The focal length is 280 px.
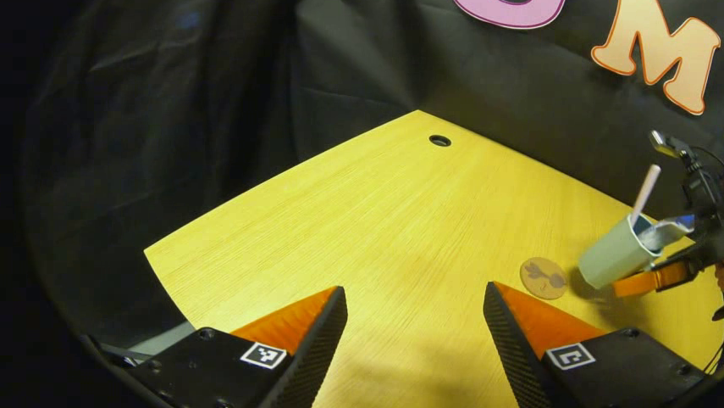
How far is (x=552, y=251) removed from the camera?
38.3 centimetres

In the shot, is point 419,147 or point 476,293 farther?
point 419,147

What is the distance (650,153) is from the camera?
361 millimetres

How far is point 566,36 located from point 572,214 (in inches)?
18.21

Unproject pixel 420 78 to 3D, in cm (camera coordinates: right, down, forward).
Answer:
(14.3, -37.7, 63.5)

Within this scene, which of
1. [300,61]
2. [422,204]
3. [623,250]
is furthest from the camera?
[300,61]

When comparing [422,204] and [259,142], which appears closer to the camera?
[422,204]

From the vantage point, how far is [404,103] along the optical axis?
0.672 metres

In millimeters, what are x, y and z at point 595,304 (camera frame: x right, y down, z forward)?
(365, 206, 294)

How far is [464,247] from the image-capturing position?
15.17 inches

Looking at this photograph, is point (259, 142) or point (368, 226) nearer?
point (368, 226)

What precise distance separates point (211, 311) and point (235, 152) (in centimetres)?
58.2

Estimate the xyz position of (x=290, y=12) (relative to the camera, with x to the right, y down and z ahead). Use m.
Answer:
(-0.250, -0.612, 0.588)

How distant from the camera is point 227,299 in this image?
0.912 feet

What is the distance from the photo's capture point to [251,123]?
718 millimetres

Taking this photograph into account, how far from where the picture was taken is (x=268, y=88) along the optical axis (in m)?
0.704

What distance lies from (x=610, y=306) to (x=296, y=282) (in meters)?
0.500

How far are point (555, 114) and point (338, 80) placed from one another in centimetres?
59.3

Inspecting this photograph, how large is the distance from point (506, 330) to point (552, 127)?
0.634 m

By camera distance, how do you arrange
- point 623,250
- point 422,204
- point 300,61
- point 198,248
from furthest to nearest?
point 300,61 > point 422,204 > point 198,248 > point 623,250

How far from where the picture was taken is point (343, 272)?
1.101ft

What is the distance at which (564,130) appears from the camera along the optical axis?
1.621 feet

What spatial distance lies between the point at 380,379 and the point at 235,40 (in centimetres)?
80.2
